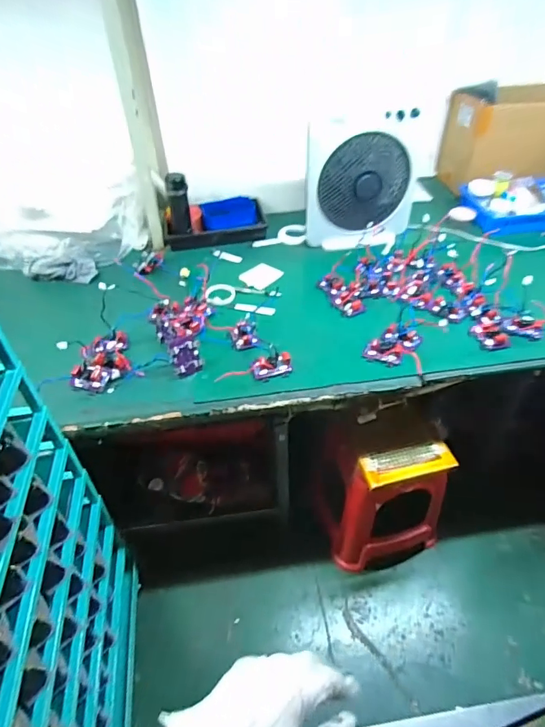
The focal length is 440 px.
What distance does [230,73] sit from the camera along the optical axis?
1697 mm

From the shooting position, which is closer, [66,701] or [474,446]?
[66,701]

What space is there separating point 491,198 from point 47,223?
1.67m

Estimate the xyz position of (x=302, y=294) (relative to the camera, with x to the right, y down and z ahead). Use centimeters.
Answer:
(9.5, -21.5, 138.0)

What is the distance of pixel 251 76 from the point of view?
1.75m

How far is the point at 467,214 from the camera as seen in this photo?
164.3 centimetres

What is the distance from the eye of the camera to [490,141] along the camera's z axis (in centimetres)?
179.0

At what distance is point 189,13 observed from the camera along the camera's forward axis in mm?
1499

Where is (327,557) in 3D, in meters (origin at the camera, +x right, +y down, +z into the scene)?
(0.187, 0.659, 1.498)

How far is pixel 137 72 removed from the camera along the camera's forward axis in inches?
59.06

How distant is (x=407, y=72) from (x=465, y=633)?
2245 mm

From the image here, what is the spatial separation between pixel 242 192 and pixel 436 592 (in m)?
1.73

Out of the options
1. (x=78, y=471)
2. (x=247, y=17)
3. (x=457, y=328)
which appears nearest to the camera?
(x=78, y=471)

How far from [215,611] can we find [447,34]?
247.3cm

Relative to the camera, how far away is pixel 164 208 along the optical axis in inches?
63.09

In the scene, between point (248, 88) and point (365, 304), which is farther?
point (248, 88)

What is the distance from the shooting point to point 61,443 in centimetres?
96.6

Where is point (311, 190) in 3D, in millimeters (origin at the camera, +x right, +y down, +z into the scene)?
(131, -578, 1471)

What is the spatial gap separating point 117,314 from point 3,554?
0.68 meters

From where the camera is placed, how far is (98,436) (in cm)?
105.3

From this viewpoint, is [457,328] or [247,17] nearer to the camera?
[457,328]

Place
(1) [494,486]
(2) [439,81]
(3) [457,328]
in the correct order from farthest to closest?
1. (2) [439,81]
2. (1) [494,486]
3. (3) [457,328]

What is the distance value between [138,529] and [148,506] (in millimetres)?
87
